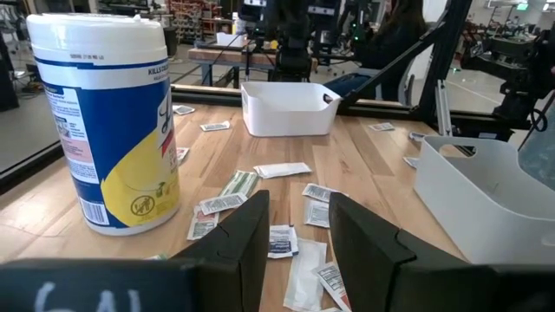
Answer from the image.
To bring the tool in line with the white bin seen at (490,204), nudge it right.
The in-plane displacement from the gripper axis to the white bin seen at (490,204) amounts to 194 mm right and 78 mm down.
